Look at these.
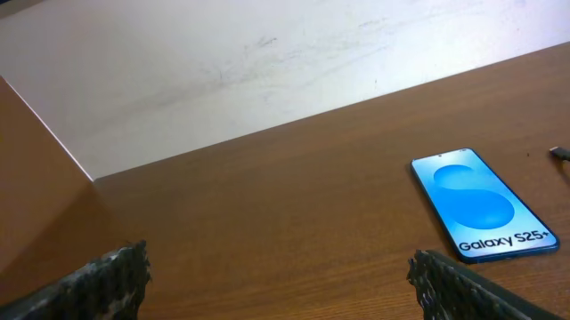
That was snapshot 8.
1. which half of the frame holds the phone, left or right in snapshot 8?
Right
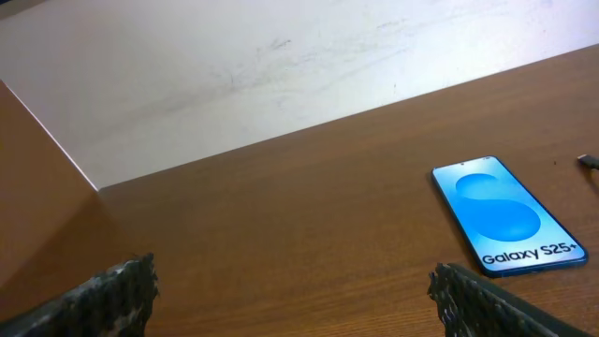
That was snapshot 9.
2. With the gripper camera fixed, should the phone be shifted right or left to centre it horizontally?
Left
